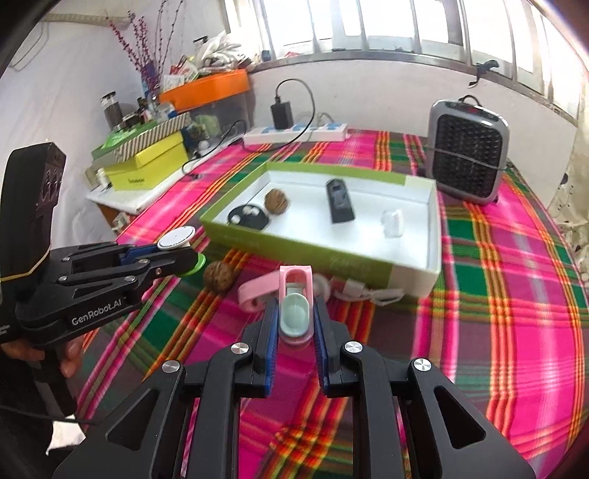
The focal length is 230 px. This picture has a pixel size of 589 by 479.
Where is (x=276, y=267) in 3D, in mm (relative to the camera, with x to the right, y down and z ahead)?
(-16, 19, 217)

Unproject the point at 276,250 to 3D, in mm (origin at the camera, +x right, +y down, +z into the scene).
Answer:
(-15, 3, 209)

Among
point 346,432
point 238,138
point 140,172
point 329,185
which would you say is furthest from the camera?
point 238,138

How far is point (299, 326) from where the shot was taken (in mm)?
103

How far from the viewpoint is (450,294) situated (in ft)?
0.527

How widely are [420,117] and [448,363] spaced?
1.875 ft

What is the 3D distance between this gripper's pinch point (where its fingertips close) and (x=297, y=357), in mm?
49

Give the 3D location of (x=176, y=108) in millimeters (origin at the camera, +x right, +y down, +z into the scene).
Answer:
(-348, -417, 521)

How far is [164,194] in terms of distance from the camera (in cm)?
40.4

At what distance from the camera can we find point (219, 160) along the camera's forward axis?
1.563ft

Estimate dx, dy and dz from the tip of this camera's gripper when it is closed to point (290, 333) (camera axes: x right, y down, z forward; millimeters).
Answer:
(-2, 4, -28)

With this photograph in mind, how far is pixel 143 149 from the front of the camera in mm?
397

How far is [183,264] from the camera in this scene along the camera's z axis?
0.154 meters

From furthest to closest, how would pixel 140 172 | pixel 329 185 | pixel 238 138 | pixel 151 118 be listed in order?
pixel 151 118, pixel 238 138, pixel 140 172, pixel 329 185

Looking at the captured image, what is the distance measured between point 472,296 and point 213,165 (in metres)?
0.504

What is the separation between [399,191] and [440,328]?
6.95 inches

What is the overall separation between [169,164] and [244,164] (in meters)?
0.222

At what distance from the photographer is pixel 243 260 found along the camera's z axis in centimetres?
23.1

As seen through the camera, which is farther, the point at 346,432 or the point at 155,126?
the point at 155,126

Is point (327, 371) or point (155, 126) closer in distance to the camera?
point (327, 371)

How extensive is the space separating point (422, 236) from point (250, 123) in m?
0.701

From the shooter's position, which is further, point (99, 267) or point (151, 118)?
point (151, 118)

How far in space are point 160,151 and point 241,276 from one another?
1.416 ft

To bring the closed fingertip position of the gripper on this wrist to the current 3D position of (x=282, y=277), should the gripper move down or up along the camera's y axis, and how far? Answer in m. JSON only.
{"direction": "up", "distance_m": 0.020}

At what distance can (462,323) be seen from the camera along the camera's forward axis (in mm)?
139

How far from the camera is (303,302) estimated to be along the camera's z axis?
4.27 inches

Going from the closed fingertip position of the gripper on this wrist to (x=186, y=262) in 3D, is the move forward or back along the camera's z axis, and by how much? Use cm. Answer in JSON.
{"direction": "forward", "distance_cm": 2.8}
